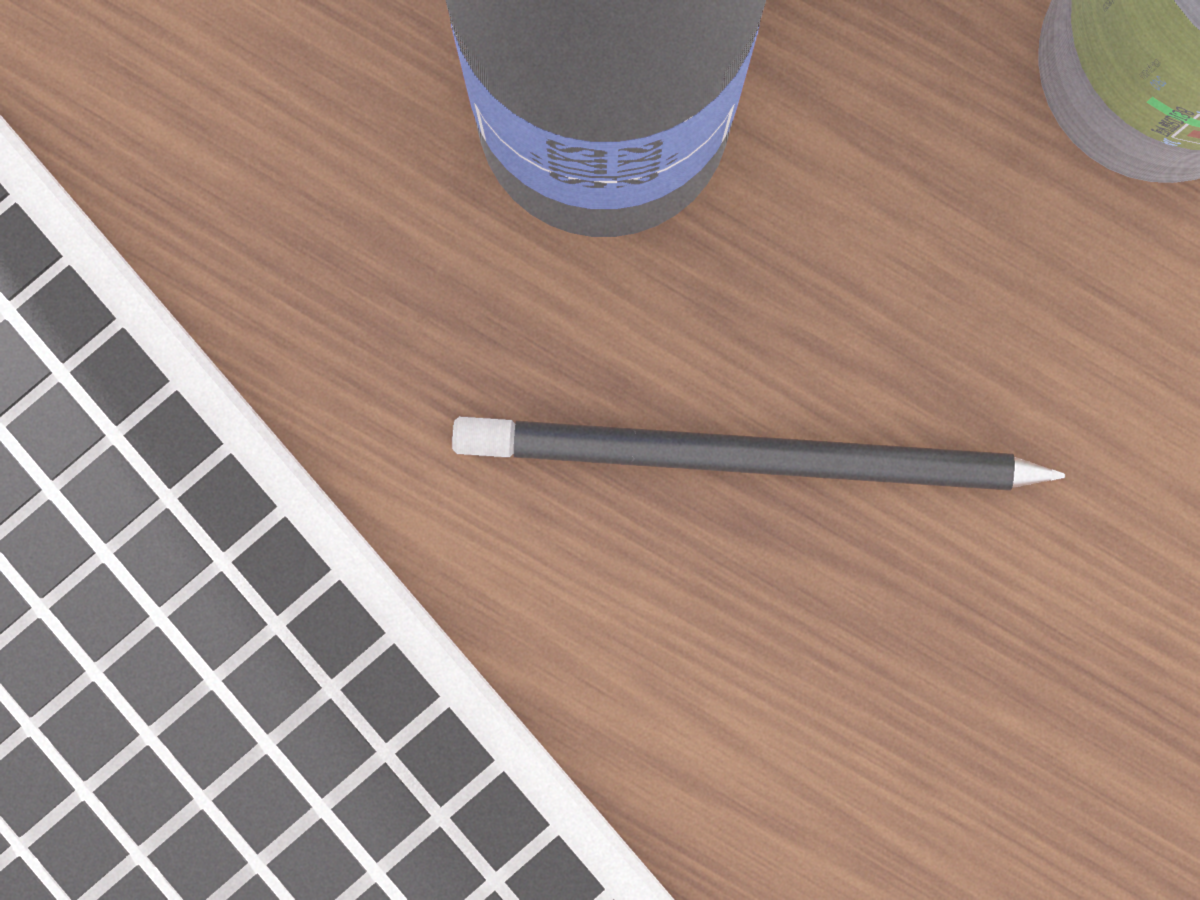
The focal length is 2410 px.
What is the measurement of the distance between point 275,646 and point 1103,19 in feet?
0.745

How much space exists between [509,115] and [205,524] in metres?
0.139

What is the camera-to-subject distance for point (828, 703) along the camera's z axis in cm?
56.1

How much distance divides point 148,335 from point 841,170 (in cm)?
16.6

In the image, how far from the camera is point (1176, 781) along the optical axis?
560mm

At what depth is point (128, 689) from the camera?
544 mm

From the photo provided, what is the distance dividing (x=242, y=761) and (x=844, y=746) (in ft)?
0.454

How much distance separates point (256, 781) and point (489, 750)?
0.053 meters

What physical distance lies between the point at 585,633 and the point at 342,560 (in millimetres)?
59

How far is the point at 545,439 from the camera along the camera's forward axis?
55.7 centimetres

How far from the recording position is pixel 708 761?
0.560 metres

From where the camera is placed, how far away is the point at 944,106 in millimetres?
571

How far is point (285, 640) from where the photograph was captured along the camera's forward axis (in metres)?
0.548

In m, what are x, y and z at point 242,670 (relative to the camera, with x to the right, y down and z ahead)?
(-0.081, 0.050, 0.545)

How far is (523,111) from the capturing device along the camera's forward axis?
44.6 cm

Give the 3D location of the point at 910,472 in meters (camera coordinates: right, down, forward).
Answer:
(0.072, 0.005, 0.557)

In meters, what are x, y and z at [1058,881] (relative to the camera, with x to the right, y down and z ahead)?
(0.106, 0.100, 0.558)

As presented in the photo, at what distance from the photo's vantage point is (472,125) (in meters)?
0.570
